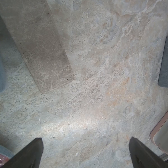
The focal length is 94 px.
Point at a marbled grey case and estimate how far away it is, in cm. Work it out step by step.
Position in the image: (43, 51)
Edge pixels: (17, 48), (56, 28)
Apparent size = sqrt((56 - 17)^2 + (48 - 28)^2) = 44 px
Physical size ≈ 6.4 cm
Distance = focal length * physical size / apparent size = 94 * 6.4 / 44 = 13.7 cm
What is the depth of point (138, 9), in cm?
24.7
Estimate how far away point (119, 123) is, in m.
0.287
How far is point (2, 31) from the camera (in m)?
0.150
